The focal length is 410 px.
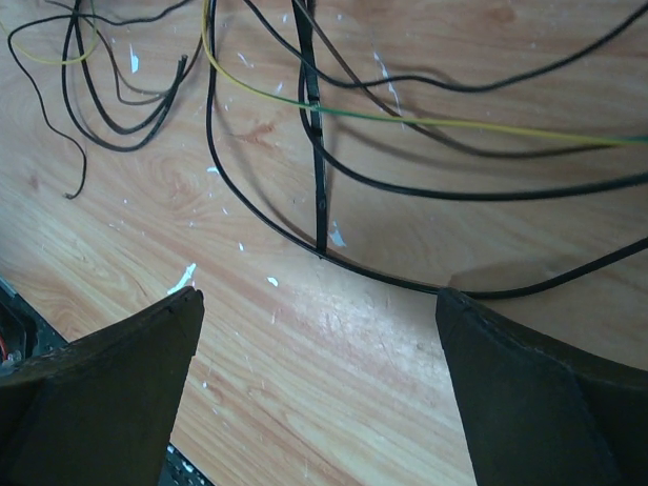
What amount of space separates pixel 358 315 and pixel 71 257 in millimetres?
258

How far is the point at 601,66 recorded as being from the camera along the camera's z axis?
11.9cm

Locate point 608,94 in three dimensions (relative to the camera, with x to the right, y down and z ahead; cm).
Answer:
(8.3, -4.4, 11.9)

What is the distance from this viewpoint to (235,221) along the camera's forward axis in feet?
0.692

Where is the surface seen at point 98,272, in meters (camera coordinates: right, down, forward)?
(-0.165, 0.022, 0.296)

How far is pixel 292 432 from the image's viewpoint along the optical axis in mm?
201

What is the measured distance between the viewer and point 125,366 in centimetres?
9.2

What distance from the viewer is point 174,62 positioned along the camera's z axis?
0.745 feet

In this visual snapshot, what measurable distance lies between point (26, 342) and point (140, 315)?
1.167 feet

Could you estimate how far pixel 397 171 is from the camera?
6.23 inches

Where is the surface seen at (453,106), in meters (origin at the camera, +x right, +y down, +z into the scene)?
(0.046, -0.048, 0.144)

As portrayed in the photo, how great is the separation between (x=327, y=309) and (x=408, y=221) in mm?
55

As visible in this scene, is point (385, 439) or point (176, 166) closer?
point (385, 439)

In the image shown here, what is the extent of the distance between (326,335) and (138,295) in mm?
150

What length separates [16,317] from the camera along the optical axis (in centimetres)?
38.3

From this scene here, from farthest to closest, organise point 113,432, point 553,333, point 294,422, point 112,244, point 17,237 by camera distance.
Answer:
point 17,237 → point 112,244 → point 294,422 → point 553,333 → point 113,432

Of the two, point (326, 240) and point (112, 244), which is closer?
point (326, 240)

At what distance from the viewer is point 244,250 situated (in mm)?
209

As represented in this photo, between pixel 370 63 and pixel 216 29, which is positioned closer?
pixel 370 63

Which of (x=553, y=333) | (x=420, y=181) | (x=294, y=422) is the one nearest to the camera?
(x=553, y=333)

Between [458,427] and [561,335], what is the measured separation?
52 millimetres

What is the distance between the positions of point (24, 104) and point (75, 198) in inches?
4.43

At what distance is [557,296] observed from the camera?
0.430ft
